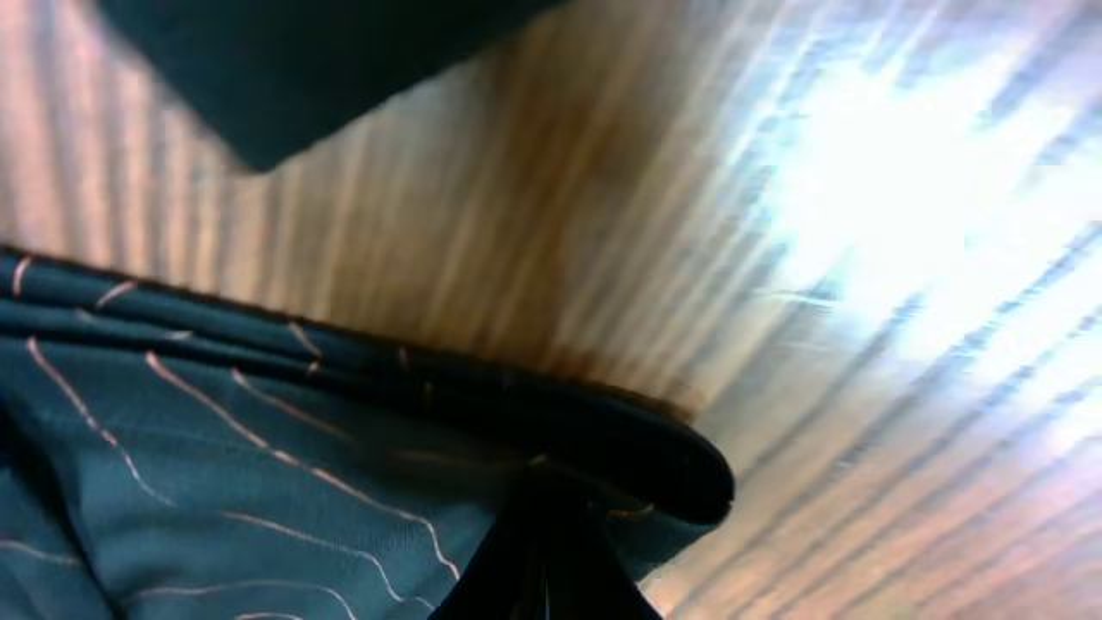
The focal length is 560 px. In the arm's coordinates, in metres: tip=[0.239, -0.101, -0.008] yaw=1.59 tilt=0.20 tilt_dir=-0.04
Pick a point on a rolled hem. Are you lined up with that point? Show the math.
Rolled hem: pixel (622, 450)
Spot straight below the gripper: (545, 501)
Error right in the image ≈ 0.012 m
Error up in the image ≈ 0.016 m
Image right, in the arm's axes = (cos(yaw), sin(yaw)) = (cos(1.59), sin(1.59)) = (-0.019, 1.000)
Image up, in the arm's axes = (-sin(yaw), cos(yaw)) = (-1.000, -0.019)
Move = error right · image right + error up · image up = 0.012 · (-0.019, 1.000) + 0.016 · (-1.000, -0.019) = (-0.016, 0.012) m
New position = tip + move = (0.239, -0.101) + (-0.016, 0.012) = (0.223, -0.089) m
Distance to move = √((-0.016)² + 0.012²) = 0.02000 m
Lined up (within 0.02 m)? 0.02000 ≥ 0.02, so no
